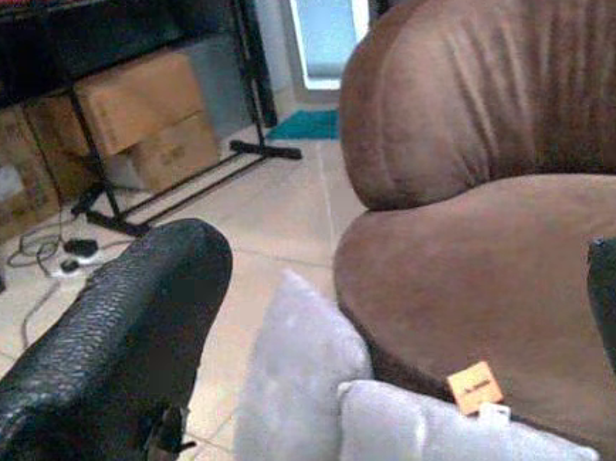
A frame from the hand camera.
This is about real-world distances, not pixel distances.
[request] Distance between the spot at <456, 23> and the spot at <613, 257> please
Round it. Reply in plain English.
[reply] The spot at <456, 23> and the spot at <613, 257> are 0.90m apart.
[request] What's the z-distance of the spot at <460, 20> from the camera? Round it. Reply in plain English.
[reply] From where the picture was taken, the spot at <460, 20> is about 0.90m away.
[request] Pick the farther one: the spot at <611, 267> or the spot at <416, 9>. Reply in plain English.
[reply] When the spot at <611, 267> and the spot at <416, 9> are compared by camera distance, the farther is the spot at <416, 9>.
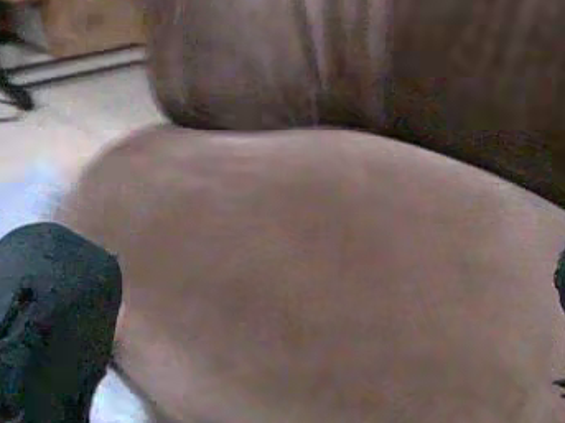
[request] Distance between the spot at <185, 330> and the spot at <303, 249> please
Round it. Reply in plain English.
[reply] The spot at <185, 330> and the spot at <303, 249> are 0.13m apart.
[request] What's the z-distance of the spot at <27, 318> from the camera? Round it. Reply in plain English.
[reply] From where the picture was taken, the spot at <27, 318> is about 0.07m away.
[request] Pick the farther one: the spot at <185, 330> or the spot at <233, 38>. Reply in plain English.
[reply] When the spot at <185, 330> and the spot at <233, 38> are compared by camera distance, the farther is the spot at <233, 38>.
